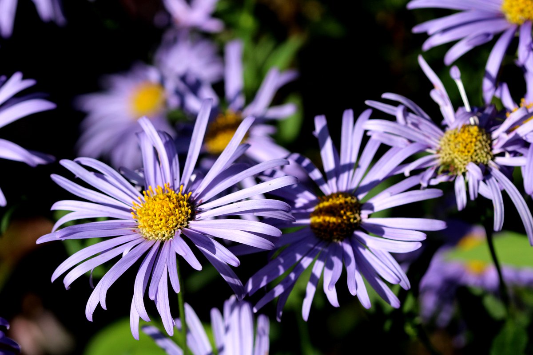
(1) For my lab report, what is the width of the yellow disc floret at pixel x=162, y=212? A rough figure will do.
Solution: Around 1 cm
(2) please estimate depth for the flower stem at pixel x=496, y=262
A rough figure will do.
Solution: Around 16 cm
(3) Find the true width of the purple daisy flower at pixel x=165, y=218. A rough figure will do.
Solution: Around 5 cm
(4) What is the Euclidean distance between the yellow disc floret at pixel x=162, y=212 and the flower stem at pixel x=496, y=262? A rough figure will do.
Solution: Around 7 cm
